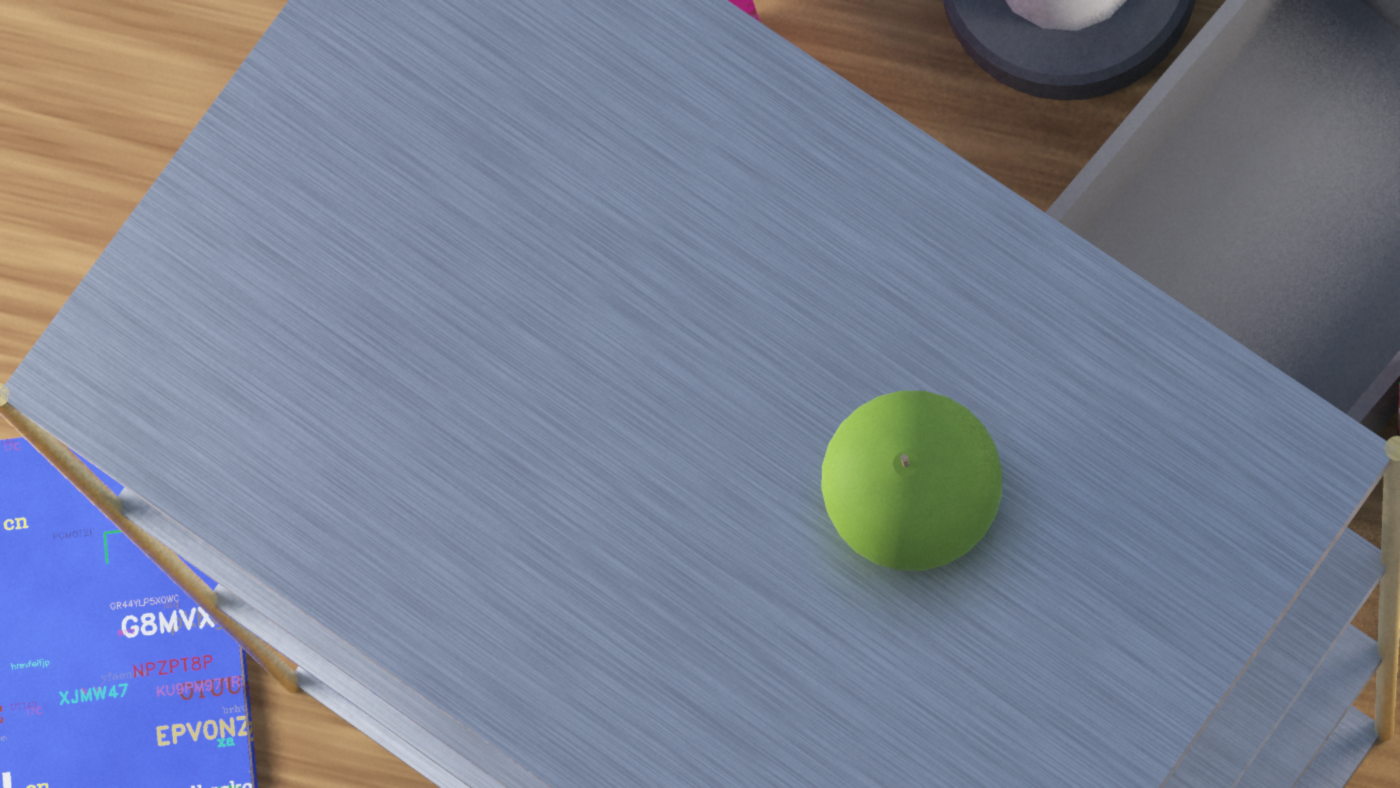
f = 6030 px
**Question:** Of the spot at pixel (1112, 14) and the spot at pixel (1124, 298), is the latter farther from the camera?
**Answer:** no

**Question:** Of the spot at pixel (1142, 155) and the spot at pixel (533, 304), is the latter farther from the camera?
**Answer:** no

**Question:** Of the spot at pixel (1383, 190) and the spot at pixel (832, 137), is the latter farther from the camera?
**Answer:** no

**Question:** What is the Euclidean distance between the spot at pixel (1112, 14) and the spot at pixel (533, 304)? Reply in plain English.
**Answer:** 0.70 m or so.

